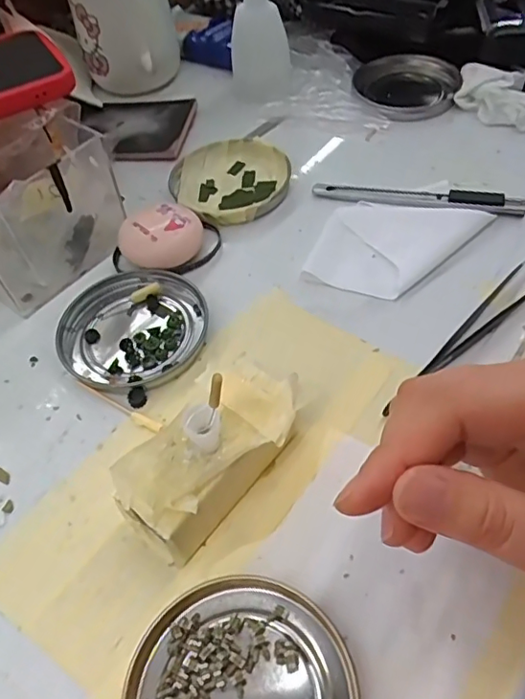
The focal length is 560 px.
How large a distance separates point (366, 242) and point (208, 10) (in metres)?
0.323

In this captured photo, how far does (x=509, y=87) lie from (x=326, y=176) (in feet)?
0.478

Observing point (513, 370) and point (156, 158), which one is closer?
point (513, 370)

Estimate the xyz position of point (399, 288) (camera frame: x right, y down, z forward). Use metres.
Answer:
(0.074, -0.033, 0.302)

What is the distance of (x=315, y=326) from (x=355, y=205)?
0.318 ft

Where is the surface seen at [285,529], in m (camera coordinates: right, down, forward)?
(0.009, 0.075, 0.234)

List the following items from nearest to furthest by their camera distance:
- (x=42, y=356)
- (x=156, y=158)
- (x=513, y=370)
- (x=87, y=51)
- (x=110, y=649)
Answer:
(x=513, y=370)
(x=110, y=649)
(x=42, y=356)
(x=156, y=158)
(x=87, y=51)

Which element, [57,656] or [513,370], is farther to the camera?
[57,656]

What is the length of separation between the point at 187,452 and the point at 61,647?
0.087m

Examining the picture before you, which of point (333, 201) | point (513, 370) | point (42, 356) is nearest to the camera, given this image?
point (513, 370)

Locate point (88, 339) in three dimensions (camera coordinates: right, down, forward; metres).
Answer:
(-0.095, -0.005, 0.306)

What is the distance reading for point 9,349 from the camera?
30.7 cm

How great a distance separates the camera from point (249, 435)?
0.226m

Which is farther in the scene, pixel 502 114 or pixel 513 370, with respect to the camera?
pixel 502 114

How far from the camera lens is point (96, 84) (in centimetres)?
46.3

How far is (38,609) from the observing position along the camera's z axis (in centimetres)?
22.4

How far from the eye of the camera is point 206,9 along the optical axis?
0.509 m

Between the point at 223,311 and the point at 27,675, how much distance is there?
0.186 meters

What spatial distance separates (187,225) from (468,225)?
0.536ft

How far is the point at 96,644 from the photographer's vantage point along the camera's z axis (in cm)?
21.4

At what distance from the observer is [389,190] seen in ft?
1.154

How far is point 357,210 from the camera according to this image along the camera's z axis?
34.5cm

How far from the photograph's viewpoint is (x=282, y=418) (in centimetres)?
22.6
